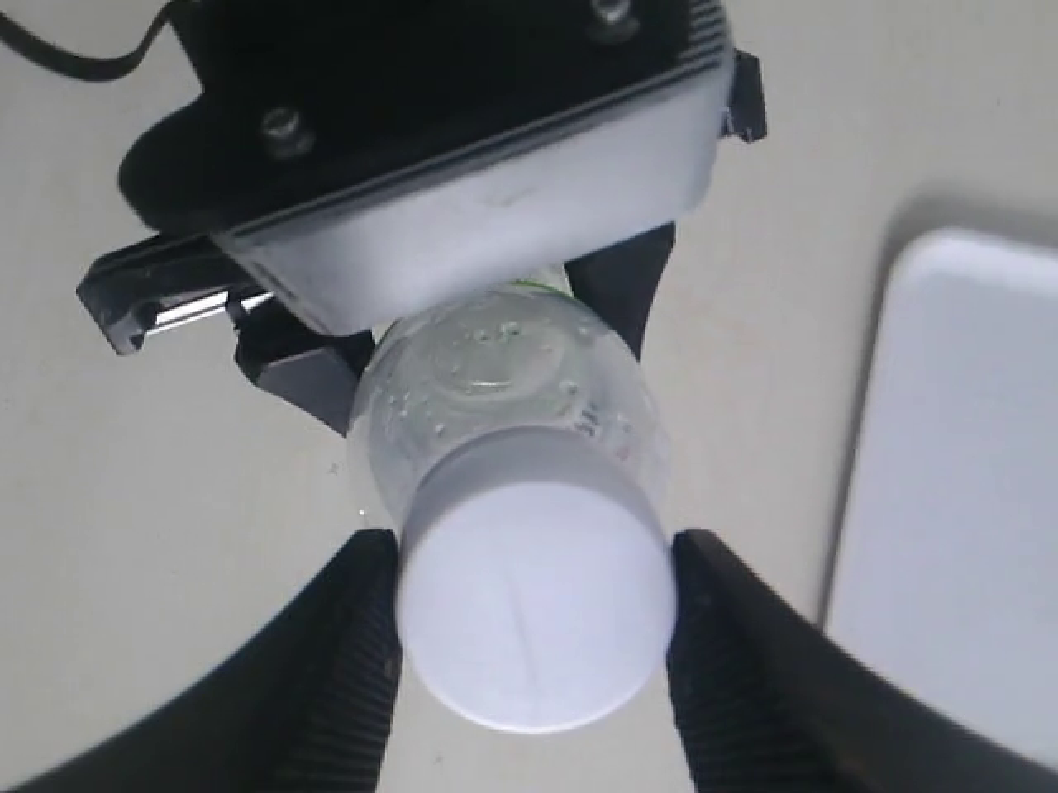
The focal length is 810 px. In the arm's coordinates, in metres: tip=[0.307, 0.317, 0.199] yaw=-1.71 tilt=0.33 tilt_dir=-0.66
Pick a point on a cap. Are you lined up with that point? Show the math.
Cap: at (538, 585)
Spot straight below the gripper: (431, 407)
Offset right in the picture ~ -0.003 m
Offset up in the picture ~ 0.007 m, after correcting for the viewing angle (in raw pixels, the point is below the landing spot)
Picture right, in the arm's axes = (cos(yaw), sin(yaw)) = (cos(-1.71), sin(-1.71)) = (-0.139, -0.990)
Picture up, in the arm's axes = (-sin(yaw), cos(yaw)) = (0.990, -0.139)
Move = offset right * picture right + offset up * picture up = -0.003 * (-0.139, -0.990) + 0.007 * (0.990, -0.139) = (0.007, 0.002) m
Goal = tip + move = (0.307, 0.317) + (0.007, 0.002) = (0.314, 0.319) m
Length of the move = sqrt(0.007**2 + 0.002**2) = 0.007 m
Lined up (within 0.02 m)? 0.007 < 0.02, so yes
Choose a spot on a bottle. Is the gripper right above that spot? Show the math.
Bottle: at (508, 445)
Spot straight below the gripper: (431, 407)
Offset right in the picture ~ -0.005 m, after correcting for the viewing angle (in raw pixels, the point is right of the landing spot)
Offset up in the picture ~ 0.022 m, after correcting for the viewing angle (in raw pixels, the point is below the landing spot)
Picture right, in the arm's axes = (cos(yaw), sin(yaw)) = (cos(-1.71), sin(-1.71)) = (-0.139, -0.990)
Picture up, in the arm's axes = (-sin(yaw), cos(yaw)) = (0.990, -0.139)
Move = offset right * picture right + offset up * picture up = -0.005 * (-0.139, -0.990) + 0.022 * (0.990, -0.139) = (0.022, 0.002) m
Goal = tip + move = (0.307, 0.317) + (0.022, 0.002) = (0.329, 0.319) m
Length of the move = sqrt(0.022**2 + 0.002**2) = 0.022 m
Lined up (within 0.02 m)? 0.022 >= 0.02, so no
